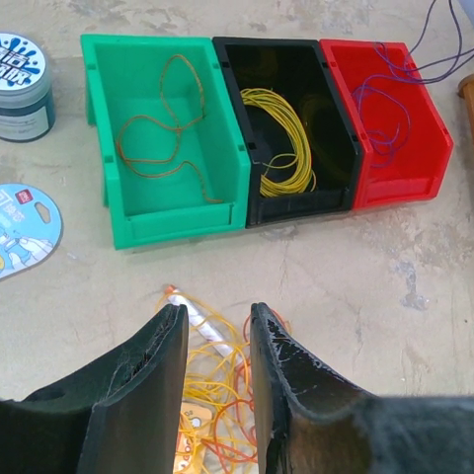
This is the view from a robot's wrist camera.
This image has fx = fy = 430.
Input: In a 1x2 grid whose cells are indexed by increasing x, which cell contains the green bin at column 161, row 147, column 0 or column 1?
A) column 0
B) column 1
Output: A
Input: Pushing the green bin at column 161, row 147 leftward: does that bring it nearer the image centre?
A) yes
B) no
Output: B
